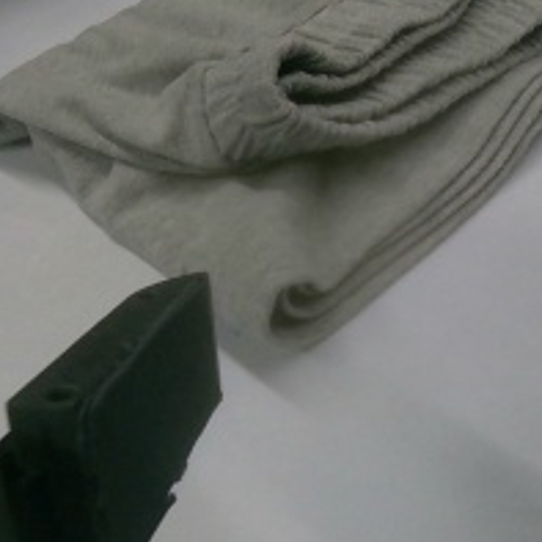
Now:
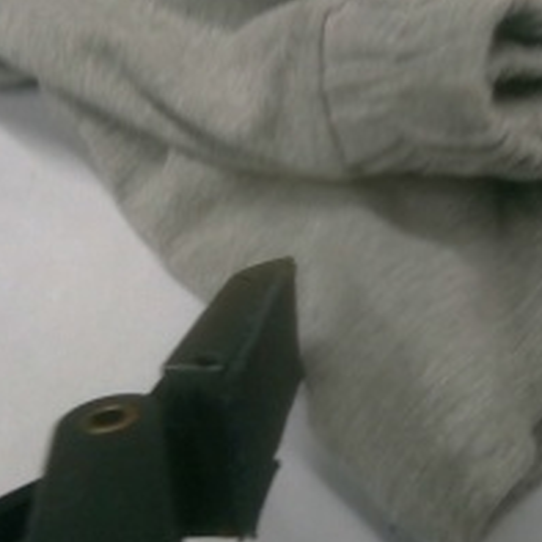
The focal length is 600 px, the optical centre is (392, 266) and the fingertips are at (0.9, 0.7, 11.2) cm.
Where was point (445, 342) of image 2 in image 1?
[277, 244]
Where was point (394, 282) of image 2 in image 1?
[251, 218]
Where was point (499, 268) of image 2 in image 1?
[319, 210]
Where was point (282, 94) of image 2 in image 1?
[182, 119]
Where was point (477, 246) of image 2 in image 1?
[304, 197]
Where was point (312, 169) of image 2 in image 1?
[202, 162]
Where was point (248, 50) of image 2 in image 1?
[165, 101]
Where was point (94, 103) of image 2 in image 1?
[65, 137]
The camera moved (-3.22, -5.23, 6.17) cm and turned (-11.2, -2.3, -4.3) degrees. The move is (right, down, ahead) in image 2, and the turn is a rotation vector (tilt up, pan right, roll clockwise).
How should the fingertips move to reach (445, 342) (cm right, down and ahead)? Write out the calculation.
In image 1: (277, 244)
Lens distortion: small
Without the rotation = (277, 244) rotated by (11.2, 2.3, 4.3) degrees = (305, 117)
Parallax in y = 117 − 342 = -225 px
Pixels from centre = 117 − 266 = -149 px
Depth = (focal length × move down − pixels from centre × move ahead) / parallax = (600 × (-5.23) − (-149) × 6.17) / (-225) = (-3138 − (-919.33)) / (-225) = -2218.67 / (-225) = 9.9 cm
Right of the camera = (x − centre x) × depth / focal length = (445 − 392) × 9.9 / 600 = 0.9 cm
Down from the camera = (y − centre y) × depth / focal length = (342 − 266) × 9.9 / 600 = 1.3 cm
Offset = (right, down, depth) − fingertips = (0.9, 1.3, 9.9) − (0.9, 0.7, 11.2) = (0.0, 0.6, -1.3) cm
Between the fingers? yes
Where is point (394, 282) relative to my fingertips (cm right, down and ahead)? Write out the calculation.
In image 1: (251, 218)
Lens distortion: small
Without the rotation = (251, 218) rotated by (11.2, 2.3, 4.3) degrees = (280, 88)
Parallax in y = 88 − 282 = -194 px
Pixels from centre = 88 − 266 = -178 px
Depth = (focal length × move down − pixels from centre × move ahead) / parallax = (600 × (-5.23) − (-178) × 6.17) / (-194) = (-3138 − (-1098.26)) / (-194) = -2039.74 / (-194) = 10.5 cm
Right of the camera = (x − centre x) × depth / focal length = (394 − 392) × 10.5 / 600 = 0.0 cm
Down from the camera = (y − centre y) × depth / focal length = (282 − 266) × 10.5 / 600 = 0.3 cm
Offset = (right, down, depth) − fingertips = (0.0, 0.3, 10.5) − (0.9, 0.7, 11.2) = (-0.9, -0.4, -0.7) cm
Between the fingers? yes
